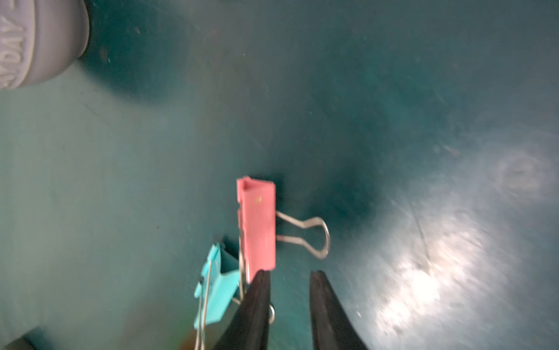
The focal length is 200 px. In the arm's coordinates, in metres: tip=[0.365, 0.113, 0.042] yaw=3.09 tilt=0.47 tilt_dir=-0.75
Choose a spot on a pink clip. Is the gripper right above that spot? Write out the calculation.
Pink clip: at (255, 191)
Spot straight below the gripper: (303, 247)
Gap right in the picture: about -0.025 m
Gap up in the picture: about 0.037 m
Picture right, in the arm's axes = (cos(yaw), sin(yaw)) = (cos(3.09), sin(3.09)) = (-0.999, 0.052)
Picture up, in the arm's axes = (-sin(yaw), cos(yaw)) = (-0.052, -0.999)
Move = gap right * picture right + gap up * picture up = -0.025 * (-0.999, 0.052) + 0.037 * (-0.052, -0.999) = (0.023, -0.038) m
Goal = tip + move = (0.365, 0.113) + (0.023, -0.038) = (0.388, 0.075) m
Distance to move = sqrt(0.023^2 + (-0.038)^2) = 0.044 m
Lined up (within 0.02 m)? 0.044 >= 0.02, so no
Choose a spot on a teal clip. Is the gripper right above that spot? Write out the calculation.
Teal clip: at (224, 275)
Spot straight below the gripper: (303, 247)
Gap right in the picture: about -0.051 m
Gap up in the picture: about -0.022 m
Picture right, in the arm's axes = (cos(yaw), sin(yaw)) = (cos(3.09), sin(3.09)) = (-0.999, 0.052)
Picture up, in the arm's axes = (-sin(yaw), cos(yaw)) = (-0.052, -0.999)
Move = gap right * picture right + gap up * picture up = -0.051 * (-0.999, 0.052) + (-0.022) * (-0.052, -0.999) = (0.052, 0.019) m
Goal = tip + move = (0.365, 0.113) + (0.052, 0.019) = (0.417, 0.132) m
Distance to move = sqrt(0.052^2 + 0.019^2) = 0.055 m
Lined up (within 0.02 m)? 0.055 >= 0.02, so no
